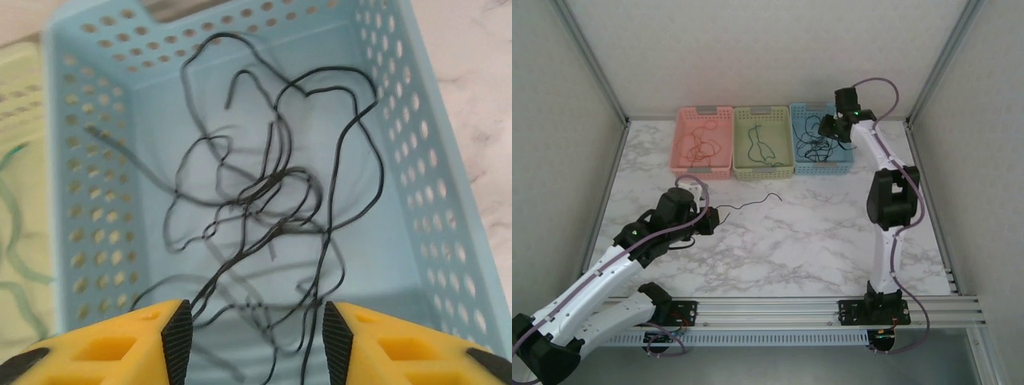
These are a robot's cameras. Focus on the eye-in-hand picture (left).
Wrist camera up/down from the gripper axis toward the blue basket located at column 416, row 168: Up.
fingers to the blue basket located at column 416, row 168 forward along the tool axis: 9.1cm.
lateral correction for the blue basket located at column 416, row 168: 8.5cm right.
